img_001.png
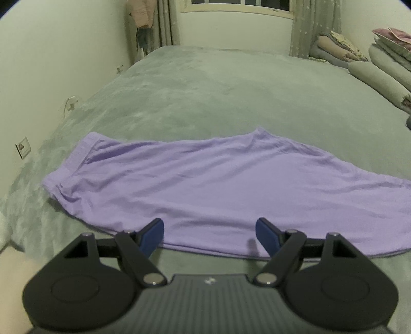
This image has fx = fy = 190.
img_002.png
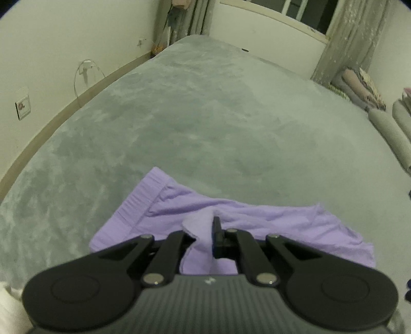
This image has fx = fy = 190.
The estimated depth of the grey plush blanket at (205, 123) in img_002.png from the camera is 14 in.
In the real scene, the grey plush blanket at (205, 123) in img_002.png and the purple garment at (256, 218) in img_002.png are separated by 8 in, point to point.
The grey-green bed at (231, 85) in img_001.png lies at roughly 18 in from the camera.
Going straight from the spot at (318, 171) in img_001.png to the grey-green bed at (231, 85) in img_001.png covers 14 in.
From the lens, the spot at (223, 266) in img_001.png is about 6 in away.
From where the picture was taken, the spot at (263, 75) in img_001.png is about 22 in away.
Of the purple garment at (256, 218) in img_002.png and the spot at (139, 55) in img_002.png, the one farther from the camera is the spot at (139, 55) in img_002.png.
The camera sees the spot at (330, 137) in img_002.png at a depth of 20 in.
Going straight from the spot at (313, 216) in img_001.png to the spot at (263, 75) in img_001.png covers 22 in.
